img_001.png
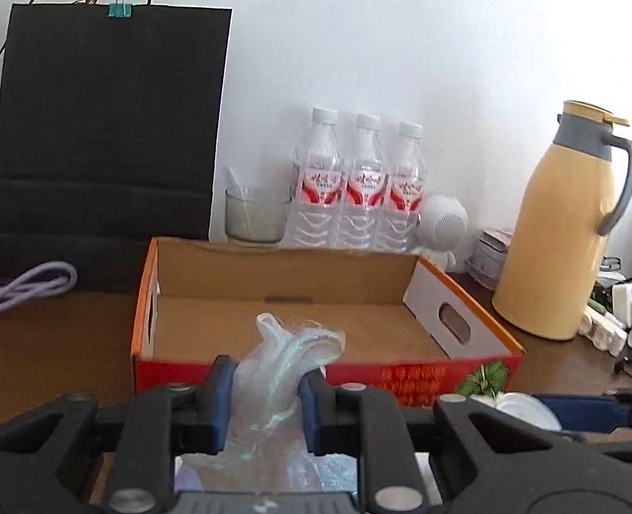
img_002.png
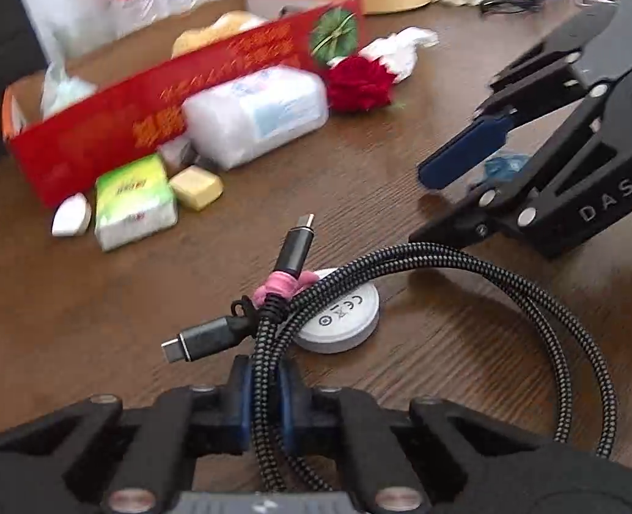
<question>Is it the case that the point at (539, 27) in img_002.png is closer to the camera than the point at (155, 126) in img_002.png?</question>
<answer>no</answer>
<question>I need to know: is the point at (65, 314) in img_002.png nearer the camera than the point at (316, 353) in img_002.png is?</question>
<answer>no</answer>
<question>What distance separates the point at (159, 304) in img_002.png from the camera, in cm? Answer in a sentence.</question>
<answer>It's about 21.5 centimeters away.</answer>
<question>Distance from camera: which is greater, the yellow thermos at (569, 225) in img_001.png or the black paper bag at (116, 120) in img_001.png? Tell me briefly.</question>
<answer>Looks like the yellow thermos.</answer>
